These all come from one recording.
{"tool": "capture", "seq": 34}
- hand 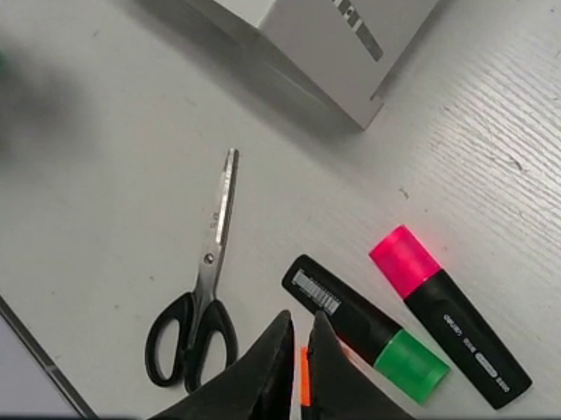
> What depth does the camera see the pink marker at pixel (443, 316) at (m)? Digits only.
0.274
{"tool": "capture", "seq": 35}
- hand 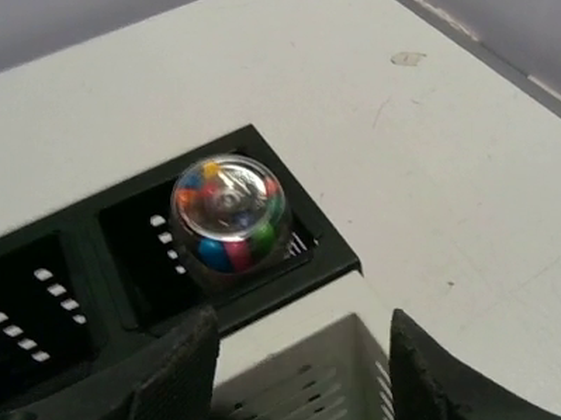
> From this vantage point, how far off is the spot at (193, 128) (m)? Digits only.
0.516
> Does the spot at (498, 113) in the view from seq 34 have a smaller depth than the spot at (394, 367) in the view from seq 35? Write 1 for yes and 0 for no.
0
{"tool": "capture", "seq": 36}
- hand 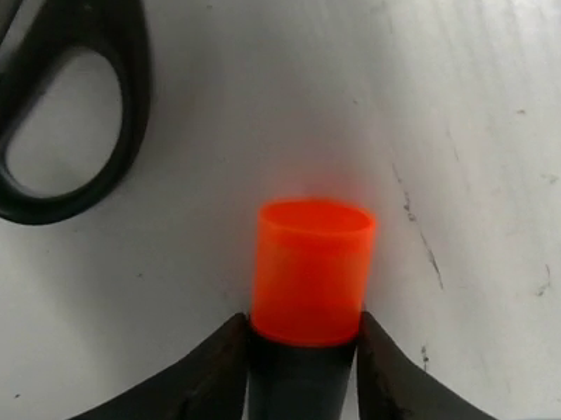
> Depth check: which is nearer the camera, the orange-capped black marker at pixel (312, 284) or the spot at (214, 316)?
orange-capped black marker at pixel (312, 284)
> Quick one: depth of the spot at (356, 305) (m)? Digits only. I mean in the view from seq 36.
0.129
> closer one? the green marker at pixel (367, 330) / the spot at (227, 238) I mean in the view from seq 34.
green marker at pixel (367, 330)
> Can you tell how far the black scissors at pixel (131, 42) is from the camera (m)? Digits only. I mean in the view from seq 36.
0.112
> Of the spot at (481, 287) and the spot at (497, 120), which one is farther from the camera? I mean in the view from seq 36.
spot at (481, 287)
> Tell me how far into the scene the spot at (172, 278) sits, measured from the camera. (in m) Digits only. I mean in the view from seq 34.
0.368
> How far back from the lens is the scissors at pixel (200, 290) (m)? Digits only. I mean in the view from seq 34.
0.354
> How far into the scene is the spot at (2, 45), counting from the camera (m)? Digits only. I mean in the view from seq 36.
0.115
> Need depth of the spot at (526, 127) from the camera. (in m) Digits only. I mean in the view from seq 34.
0.284
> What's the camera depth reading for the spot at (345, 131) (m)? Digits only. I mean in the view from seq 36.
0.121
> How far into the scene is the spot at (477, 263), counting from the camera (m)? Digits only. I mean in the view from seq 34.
0.284
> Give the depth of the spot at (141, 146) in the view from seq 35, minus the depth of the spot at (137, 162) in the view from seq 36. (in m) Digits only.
0.383
